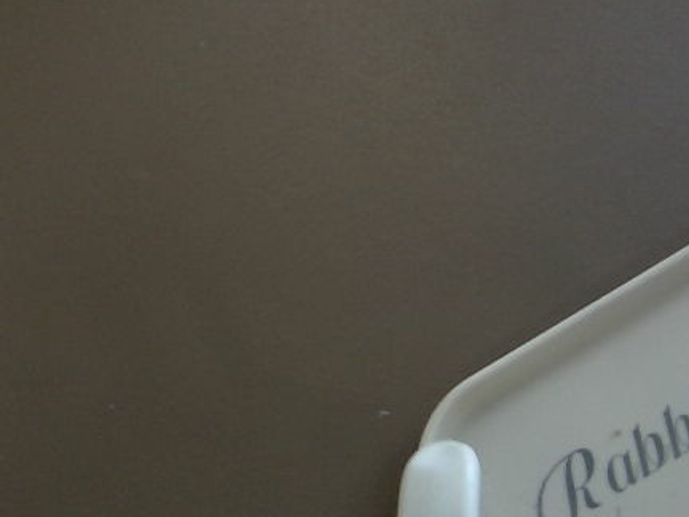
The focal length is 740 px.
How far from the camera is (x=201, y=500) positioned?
0.819ft

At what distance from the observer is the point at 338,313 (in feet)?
0.852

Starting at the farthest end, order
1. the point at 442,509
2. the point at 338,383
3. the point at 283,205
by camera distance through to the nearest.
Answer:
the point at 283,205 → the point at 338,383 → the point at 442,509

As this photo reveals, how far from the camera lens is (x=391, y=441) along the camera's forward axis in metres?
0.244

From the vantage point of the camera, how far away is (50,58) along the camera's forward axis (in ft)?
1.021

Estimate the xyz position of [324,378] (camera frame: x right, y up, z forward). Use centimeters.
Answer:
(-0.7, -4.2, 25.4)

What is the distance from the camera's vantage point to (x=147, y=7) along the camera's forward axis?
0.310 metres

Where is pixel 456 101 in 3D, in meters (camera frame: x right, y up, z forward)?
(0.042, 0.059, 0.275)

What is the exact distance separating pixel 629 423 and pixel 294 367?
0.112 m

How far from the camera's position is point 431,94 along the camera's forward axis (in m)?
0.277

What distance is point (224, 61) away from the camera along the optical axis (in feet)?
0.973

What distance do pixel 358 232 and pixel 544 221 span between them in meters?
0.066

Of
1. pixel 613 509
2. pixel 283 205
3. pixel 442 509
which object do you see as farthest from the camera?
pixel 283 205

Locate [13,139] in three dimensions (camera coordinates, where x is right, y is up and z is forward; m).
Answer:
(-0.133, 0.048, 0.303)

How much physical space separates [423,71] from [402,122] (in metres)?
0.022

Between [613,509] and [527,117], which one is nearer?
[613,509]

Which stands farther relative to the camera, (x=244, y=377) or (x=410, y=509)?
(x=244, y=377)

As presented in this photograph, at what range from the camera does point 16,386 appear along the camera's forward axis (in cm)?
27.3

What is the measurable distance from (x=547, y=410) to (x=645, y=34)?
0.143 meters

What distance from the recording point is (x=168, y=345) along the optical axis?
267 millimetres

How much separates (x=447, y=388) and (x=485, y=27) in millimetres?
138

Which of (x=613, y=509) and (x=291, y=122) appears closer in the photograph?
(x=613, y=509)

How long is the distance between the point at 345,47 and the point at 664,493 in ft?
0.640
